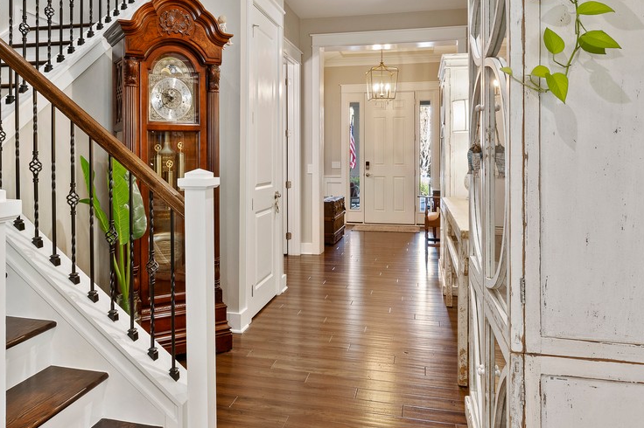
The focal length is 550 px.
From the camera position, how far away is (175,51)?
3.22 metres

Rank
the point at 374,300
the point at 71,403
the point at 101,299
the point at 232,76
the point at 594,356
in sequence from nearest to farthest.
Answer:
the point at 594,356 → the point at 71,403 → the point at 101,299 → the point at 232,76 → the point at 374,300

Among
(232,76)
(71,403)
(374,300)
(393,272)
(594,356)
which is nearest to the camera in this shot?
(594,356)

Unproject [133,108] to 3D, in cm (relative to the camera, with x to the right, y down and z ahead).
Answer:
(-110, -62, 309)

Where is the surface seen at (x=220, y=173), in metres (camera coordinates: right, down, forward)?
(-0.69, -0.28, 3.62)

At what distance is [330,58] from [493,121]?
297 inches

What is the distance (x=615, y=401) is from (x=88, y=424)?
1.74 m

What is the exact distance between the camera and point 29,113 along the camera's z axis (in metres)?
2.68

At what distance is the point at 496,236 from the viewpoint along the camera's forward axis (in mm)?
1726

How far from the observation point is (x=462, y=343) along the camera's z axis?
9.43 feet

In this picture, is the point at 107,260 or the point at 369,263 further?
the point at 369,263

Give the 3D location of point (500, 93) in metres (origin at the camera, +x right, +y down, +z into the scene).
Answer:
(0.51, -0.35, 1.59)

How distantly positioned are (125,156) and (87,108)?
51.9 inches

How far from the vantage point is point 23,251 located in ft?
6.92

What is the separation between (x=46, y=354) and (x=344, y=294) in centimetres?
295

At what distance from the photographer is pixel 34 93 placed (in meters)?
2.12

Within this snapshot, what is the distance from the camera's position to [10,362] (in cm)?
193

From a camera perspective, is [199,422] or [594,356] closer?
[594,356]

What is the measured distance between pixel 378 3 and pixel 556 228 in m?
4.87

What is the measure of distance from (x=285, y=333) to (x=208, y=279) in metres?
1.81

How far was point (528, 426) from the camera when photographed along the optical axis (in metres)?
1.47

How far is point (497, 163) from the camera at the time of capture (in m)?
1.69

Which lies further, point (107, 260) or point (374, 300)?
point (374, 300)
